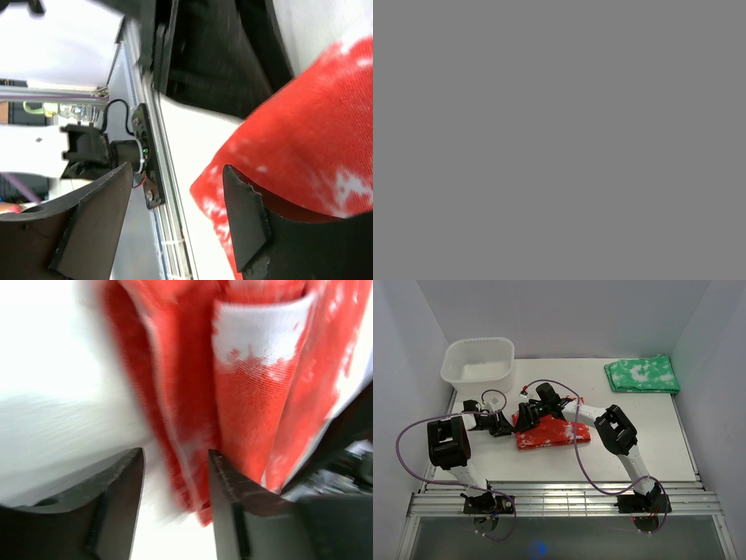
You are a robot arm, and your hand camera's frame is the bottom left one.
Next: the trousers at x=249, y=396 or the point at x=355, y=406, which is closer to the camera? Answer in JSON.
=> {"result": "trousers at x=249, y=396"}
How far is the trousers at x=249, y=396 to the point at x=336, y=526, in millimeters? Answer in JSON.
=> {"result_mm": 84}
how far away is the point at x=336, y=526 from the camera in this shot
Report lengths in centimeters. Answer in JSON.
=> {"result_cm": 3.2}
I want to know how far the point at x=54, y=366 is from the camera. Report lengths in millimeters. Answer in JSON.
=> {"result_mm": 105}
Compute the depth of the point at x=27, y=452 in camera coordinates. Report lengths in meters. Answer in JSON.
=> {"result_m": 0.107}
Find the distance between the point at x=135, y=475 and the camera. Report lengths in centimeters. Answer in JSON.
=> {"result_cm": 13.1}
